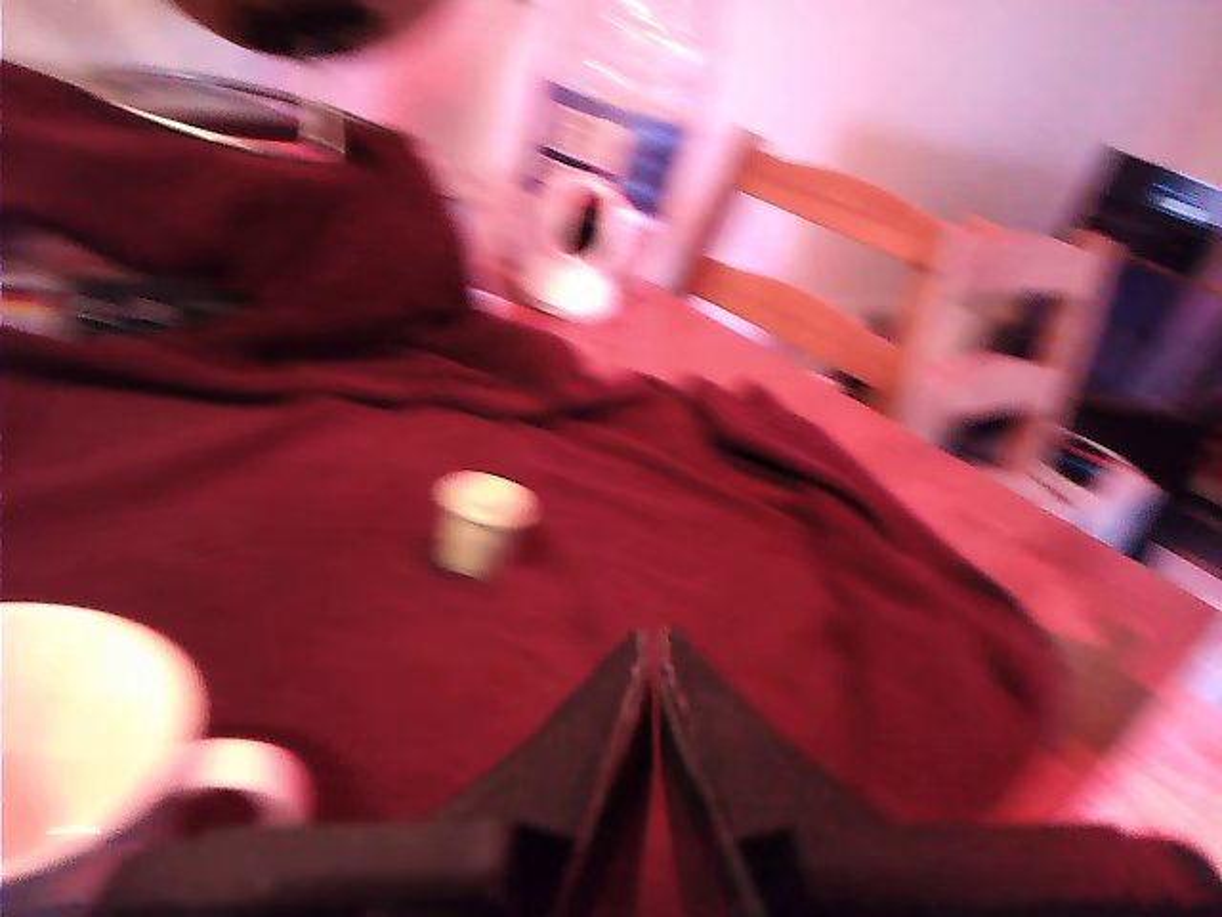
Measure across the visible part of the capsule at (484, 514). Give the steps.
Real size ≈ 5.1 cm
Opposite edges: (484, 472), (484, 579)
Apparent size = 579 - 472 = 107 px
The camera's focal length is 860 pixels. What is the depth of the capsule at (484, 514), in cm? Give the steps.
Depth = focal length * real size / apparent size = 860 * 5.1 / 107 = 41.0 cm
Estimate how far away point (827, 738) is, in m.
0.37
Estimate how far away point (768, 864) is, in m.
0.06
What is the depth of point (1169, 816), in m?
0.40
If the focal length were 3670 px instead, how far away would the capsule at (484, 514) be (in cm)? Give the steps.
Depth = focal length * real size / apparent size = 3670 * 5.1 / 107 = 174.9 cm
